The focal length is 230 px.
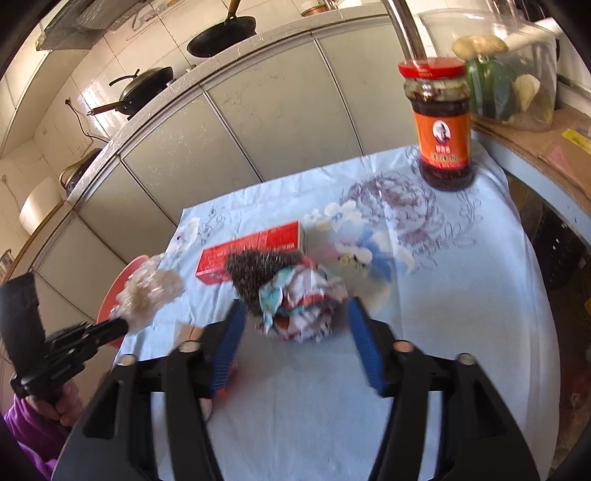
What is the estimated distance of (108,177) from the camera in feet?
2.059

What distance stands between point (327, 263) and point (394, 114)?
807mm

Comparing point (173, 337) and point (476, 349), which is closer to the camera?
point (476, 349)

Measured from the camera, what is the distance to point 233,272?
200 millimetres

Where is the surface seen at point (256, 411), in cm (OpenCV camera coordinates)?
(-3.2, 13.5, 14.5)

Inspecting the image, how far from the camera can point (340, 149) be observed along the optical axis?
0.791 meters

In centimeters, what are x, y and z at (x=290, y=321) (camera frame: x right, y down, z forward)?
(-0.4, 5.4, 15.4)

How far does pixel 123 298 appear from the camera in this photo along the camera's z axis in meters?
0.164

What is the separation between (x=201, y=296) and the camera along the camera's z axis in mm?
264

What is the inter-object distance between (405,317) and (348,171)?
0.659ft

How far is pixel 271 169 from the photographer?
79.1cm

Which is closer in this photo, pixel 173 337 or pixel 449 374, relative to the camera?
pixel 449 374

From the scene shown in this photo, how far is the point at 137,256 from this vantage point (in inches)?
34.66

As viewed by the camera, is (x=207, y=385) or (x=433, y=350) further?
(x=433, y=350)

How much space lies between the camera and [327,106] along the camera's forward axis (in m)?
0.676

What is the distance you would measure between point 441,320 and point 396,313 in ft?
0.120

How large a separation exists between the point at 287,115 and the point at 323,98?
137 mm

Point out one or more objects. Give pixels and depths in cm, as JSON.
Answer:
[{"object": "crumpled printed wrapper", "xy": [303, 307], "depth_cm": 15.3}, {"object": "blue tablecloth", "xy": [461, 296], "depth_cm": 13.8}, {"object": "wad", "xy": [151, 296], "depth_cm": 15.9}, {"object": "red carton", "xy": [269, 238], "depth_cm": 24.1}, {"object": "sauce jar", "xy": [441, 125], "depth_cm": 15.0}]
